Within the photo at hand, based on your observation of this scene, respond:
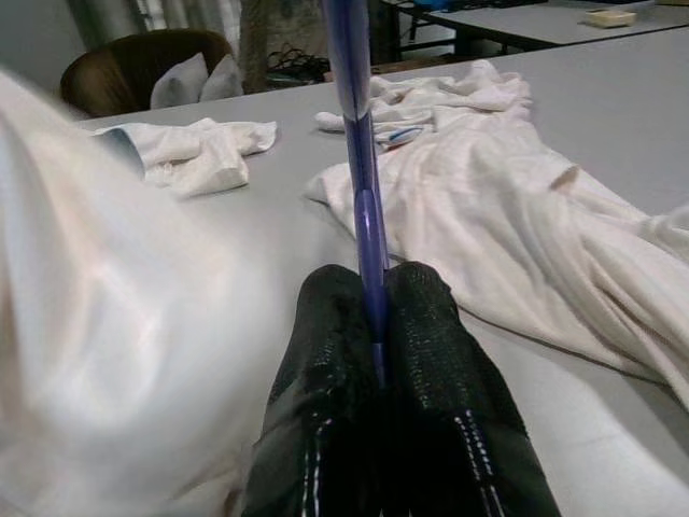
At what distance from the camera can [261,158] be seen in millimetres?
452

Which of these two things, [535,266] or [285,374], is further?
[535,266]

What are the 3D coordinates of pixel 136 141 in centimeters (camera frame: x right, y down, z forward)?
(-21.5, -12.3, 44.9)

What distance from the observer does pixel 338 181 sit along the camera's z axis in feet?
1.122

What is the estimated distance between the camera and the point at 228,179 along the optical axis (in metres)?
0.392

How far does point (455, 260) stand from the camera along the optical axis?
0.243 metres

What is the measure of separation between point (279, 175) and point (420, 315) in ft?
1.176

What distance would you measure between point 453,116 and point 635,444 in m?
0.340

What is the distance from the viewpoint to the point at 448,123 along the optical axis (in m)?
0.409

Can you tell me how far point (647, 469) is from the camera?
0.149m

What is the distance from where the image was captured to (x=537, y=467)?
0.185 feet

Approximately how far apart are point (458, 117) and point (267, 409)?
0.411 metres

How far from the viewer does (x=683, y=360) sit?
0.160 m

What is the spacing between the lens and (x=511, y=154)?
0.279 meters

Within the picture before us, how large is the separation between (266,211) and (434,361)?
30.3cm

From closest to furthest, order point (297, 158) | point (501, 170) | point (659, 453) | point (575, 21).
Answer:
point (659, 453) → point (501, 170) → point (297, 158) → point (575, 21)

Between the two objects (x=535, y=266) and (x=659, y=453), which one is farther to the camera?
(x=535, y=266)

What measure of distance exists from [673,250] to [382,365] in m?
0.201

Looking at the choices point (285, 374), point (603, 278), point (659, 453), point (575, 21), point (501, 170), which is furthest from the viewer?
point (575, 21)

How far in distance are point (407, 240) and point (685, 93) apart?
40.4 cm

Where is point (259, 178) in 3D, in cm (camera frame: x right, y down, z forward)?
(-7.9, -7.7, 41.0)

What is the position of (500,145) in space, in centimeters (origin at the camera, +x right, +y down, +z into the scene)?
(10.7, -7.8, 29.7)

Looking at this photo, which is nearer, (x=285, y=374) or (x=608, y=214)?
(x=285, y=374)
